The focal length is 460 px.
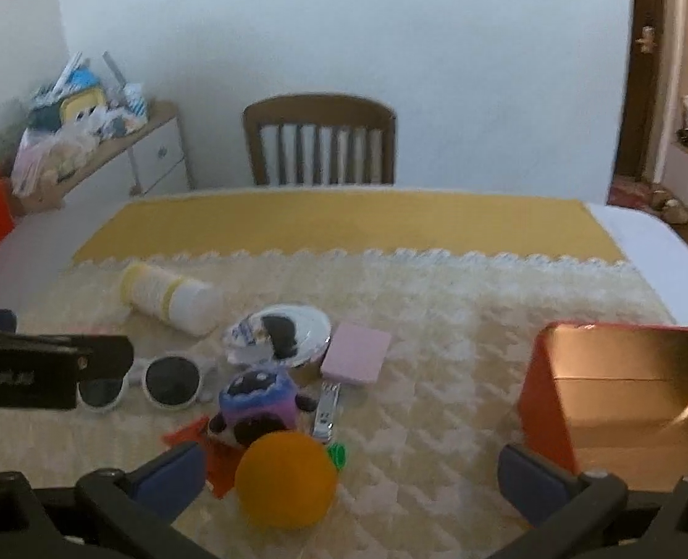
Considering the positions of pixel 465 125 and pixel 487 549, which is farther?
pixel 465 125

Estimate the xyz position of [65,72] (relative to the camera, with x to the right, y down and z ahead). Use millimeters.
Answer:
(-749, -589, 994)

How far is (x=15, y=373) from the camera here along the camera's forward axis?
109 mm

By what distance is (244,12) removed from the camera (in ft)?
3.482

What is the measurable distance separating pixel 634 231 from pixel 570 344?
347mm

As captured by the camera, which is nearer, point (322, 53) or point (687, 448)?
point (687, 448)

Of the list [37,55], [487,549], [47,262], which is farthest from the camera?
[37,55]

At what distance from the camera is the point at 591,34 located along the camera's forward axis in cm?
100.0

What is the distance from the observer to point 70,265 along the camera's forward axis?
1.680 ft

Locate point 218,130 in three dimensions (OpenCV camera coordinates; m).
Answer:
(-0.360, -0.438, 1.249)

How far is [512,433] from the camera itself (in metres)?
0.274

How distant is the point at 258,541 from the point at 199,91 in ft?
4.055

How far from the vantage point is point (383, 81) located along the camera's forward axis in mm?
1151

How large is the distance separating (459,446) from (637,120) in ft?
10.143

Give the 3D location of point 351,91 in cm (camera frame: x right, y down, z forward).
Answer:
(1.7, -51.0, 117.1)

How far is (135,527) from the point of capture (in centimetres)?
6.2

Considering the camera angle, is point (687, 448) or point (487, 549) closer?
point (487, 549)

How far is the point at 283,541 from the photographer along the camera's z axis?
0.220 m

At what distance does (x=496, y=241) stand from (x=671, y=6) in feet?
9.459

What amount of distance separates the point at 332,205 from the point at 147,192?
69.7 cm

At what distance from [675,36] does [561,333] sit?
9.811ft

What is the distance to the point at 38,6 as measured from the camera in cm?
90.9

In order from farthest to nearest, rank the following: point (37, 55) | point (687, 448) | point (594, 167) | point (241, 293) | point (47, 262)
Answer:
point (594, 167) > point (37, 55) > point (47, 262) > point (241, 293) > point (687, 448)
